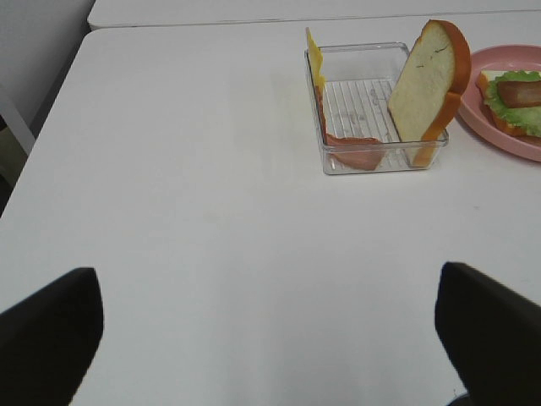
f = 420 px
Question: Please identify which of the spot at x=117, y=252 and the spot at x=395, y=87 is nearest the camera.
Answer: the spot at x=117, y=252

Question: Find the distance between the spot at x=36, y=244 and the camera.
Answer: ~42.4 centimetres

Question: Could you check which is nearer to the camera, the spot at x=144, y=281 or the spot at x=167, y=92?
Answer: the spot at x=144, y=281

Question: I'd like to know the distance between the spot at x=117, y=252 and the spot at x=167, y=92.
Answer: ~25.5 centimetres

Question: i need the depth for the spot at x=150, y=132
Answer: ~52.8 centimetres

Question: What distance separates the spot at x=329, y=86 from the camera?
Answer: ~58.2 centimetres

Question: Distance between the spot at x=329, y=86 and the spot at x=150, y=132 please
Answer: ~24.9 centimetres

